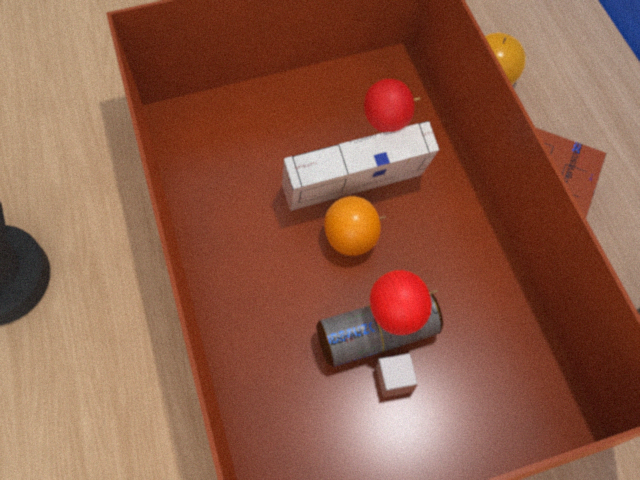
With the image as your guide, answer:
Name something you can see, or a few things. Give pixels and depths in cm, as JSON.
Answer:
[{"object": "cube", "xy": [396, 375], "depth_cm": 72.2}, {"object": "box", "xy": [358, 165], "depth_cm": 77.4}]

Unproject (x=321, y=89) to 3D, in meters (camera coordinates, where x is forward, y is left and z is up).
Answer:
(0.933, -0.002, 0.208)

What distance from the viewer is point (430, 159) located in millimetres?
815

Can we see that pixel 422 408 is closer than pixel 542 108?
Yes

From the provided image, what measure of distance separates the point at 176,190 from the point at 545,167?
446mm

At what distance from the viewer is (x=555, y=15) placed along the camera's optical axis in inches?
39.48

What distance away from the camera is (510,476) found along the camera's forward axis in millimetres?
552

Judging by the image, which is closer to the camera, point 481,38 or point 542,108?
point 481,38

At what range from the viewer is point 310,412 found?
2.420 ft

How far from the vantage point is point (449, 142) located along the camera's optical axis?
35.30 inches

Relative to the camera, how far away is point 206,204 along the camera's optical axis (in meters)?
0.850

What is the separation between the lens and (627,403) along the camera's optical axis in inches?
26.32

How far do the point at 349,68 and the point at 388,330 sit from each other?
42.3 centimetres

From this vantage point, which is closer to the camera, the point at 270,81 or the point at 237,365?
the point at 237,365

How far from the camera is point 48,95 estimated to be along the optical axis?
36.44 inches

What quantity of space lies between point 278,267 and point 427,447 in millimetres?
267

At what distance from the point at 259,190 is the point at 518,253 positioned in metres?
0.330

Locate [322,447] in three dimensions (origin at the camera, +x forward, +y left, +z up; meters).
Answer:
(0.721, -0.003, -0.222)
